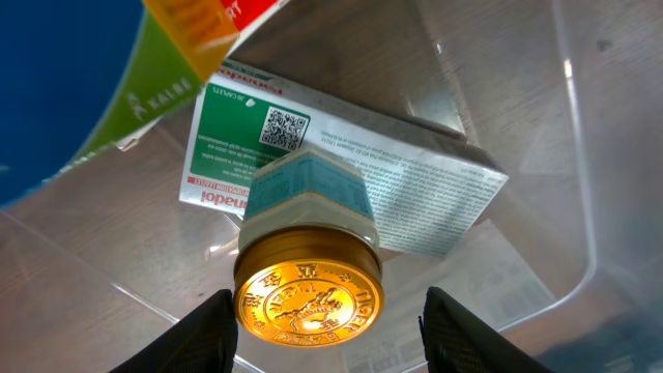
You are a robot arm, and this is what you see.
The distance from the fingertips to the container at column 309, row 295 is 12 mm.
